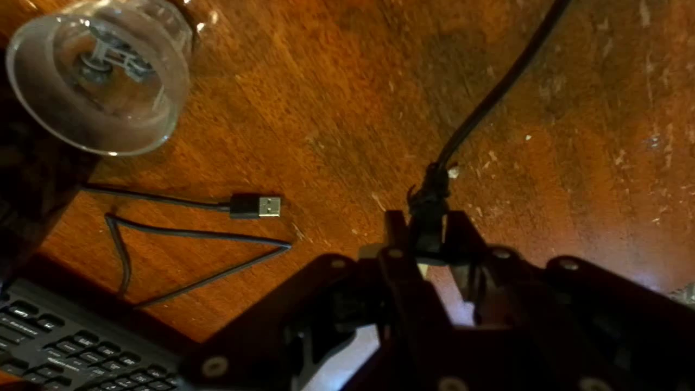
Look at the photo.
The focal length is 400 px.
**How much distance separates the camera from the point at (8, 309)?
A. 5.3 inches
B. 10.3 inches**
B

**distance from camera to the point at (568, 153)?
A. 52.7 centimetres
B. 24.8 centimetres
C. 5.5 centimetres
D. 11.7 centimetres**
B

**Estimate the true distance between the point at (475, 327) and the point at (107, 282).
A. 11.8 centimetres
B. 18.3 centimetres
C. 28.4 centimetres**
C

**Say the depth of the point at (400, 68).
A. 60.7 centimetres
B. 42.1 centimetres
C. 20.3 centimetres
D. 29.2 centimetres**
C

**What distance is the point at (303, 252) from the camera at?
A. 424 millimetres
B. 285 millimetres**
B

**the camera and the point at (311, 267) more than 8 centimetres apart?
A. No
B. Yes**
B

